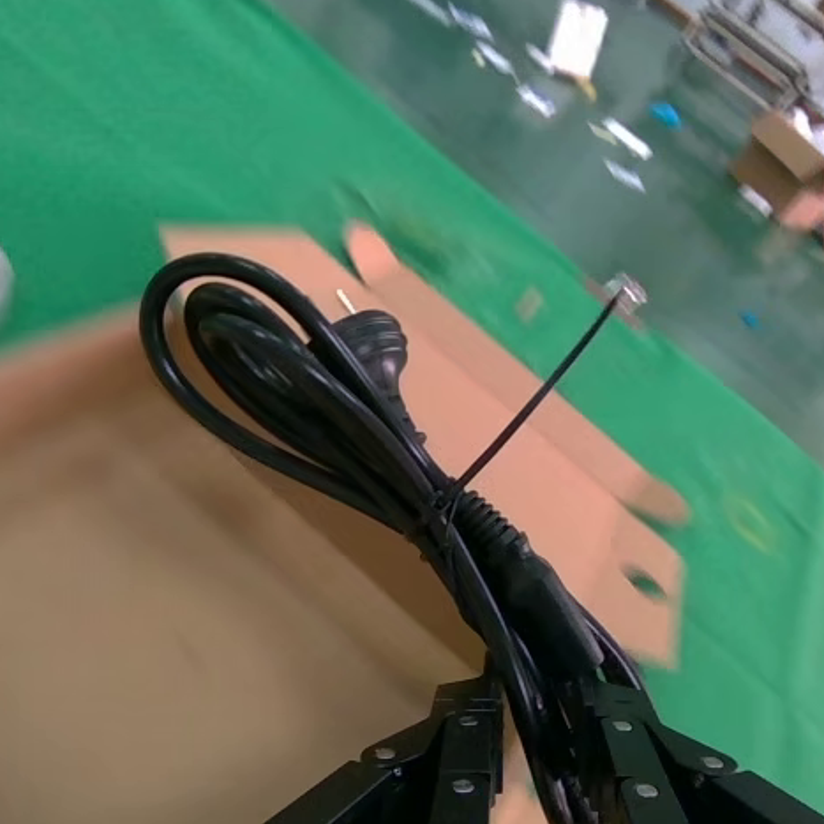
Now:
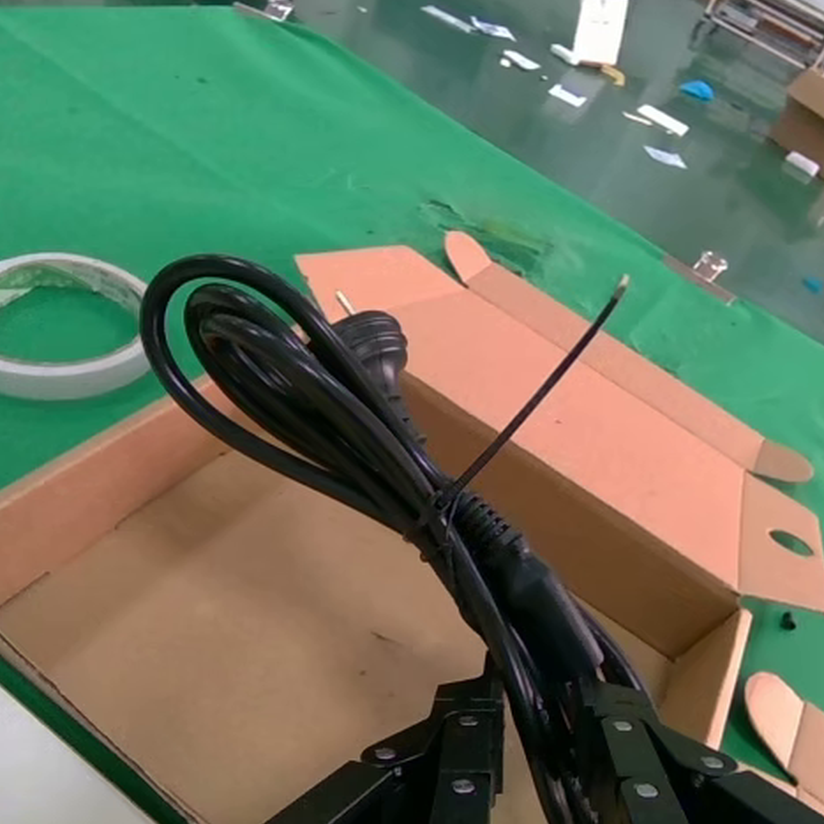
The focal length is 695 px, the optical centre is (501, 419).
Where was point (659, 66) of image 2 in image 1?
[632, 85]
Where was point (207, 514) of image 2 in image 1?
[9, 496]
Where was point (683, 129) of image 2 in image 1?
[647, 152]
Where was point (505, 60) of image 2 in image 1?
[480, 57]
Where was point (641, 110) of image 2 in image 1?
[609, 127]
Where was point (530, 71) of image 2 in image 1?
[503, 72]
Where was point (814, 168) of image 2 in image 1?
[767, 208]
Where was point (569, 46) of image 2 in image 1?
[546, 53]
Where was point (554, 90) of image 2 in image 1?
[526, 94]
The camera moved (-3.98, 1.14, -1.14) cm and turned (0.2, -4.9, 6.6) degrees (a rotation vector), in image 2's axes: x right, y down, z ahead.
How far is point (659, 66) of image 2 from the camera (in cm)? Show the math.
In image 1: (632, 85)
Lens distortion: small
Corrected for the turn = (632, 85) rotated by (-0.2, 4.9, -6.6) degrees = (654, 66)
Shift in x = 654 - 659 = -5 px, too small to triangulate
Estimated depth ~ 447.5 cm
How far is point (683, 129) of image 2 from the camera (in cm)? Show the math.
In image 1: (647, 152)
Lens distortion: small
Corrected for the turn = (647, 152) rotated by (-0.2, 4.9, -6.6) degrees = (677, 131)
Shift in x = 677 - 683 = -6 px, too small to triangulate
Estimated depth ~ 374.9 cm
